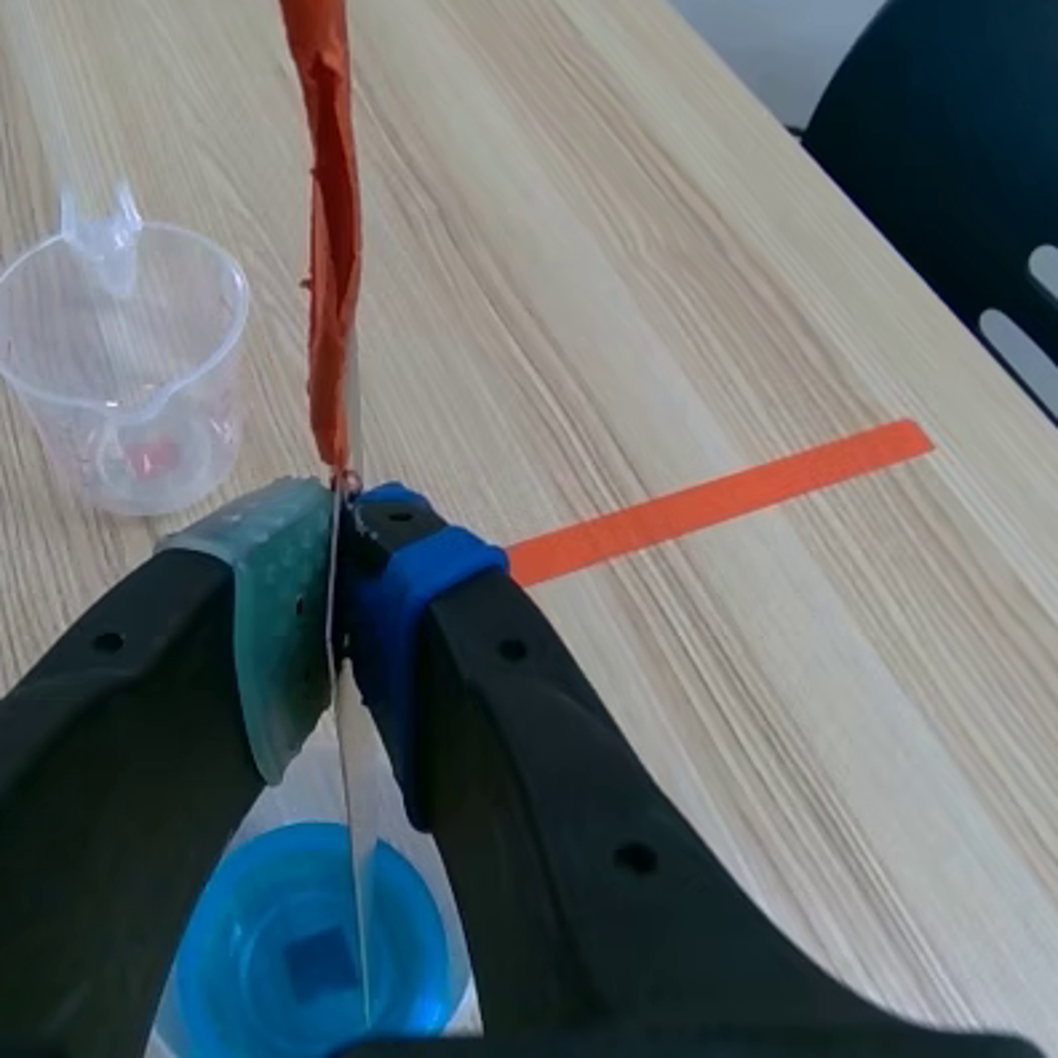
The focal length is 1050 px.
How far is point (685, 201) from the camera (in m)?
0.54
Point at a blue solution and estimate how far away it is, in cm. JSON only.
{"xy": [260, 1003], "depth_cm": 31.8}
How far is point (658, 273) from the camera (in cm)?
51.4
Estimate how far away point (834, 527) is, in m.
0.44
